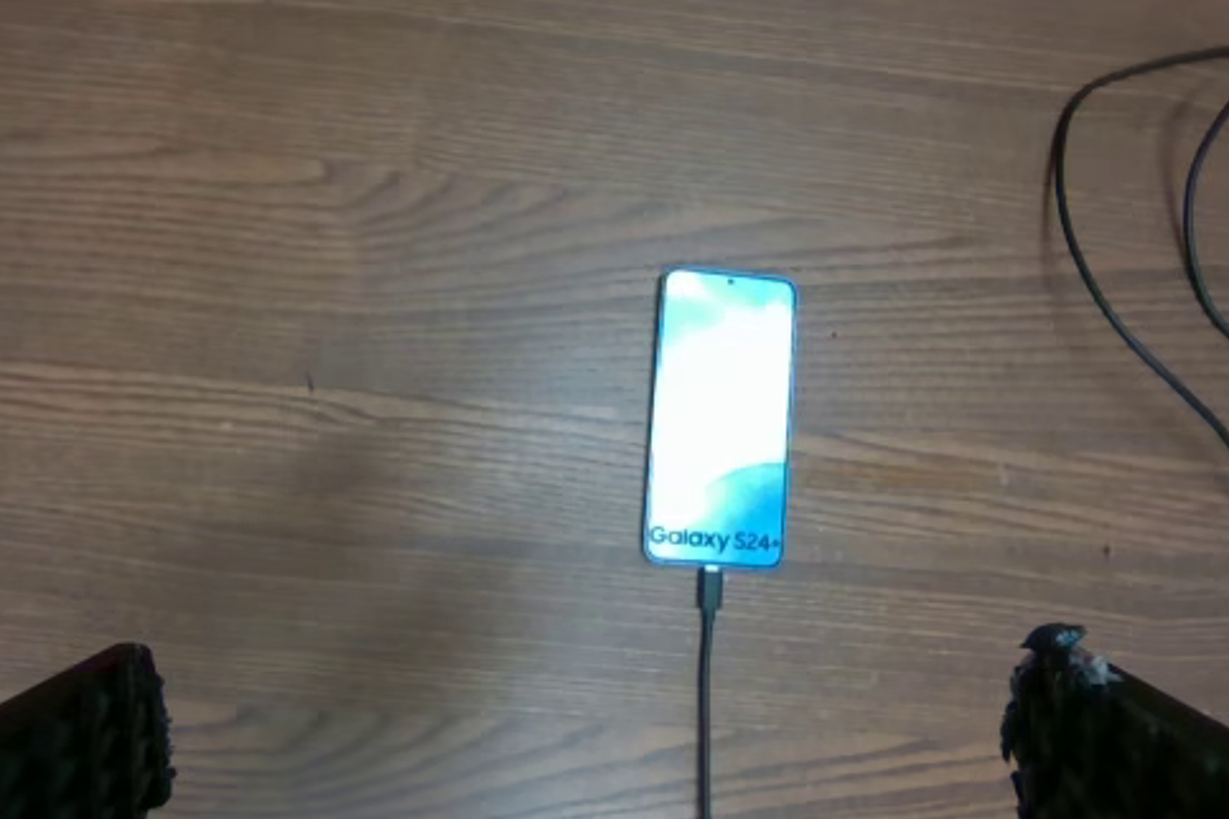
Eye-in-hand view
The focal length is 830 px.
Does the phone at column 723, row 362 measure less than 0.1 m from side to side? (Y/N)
Y.
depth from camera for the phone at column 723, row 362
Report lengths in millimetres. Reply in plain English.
From the viewpoint of this photo, the phone at column 723, row 362 is 448 mm away.
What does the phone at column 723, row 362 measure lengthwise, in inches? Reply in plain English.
The real-world length of the phone at column 723, row 362 comes to approximately 6.2 in.
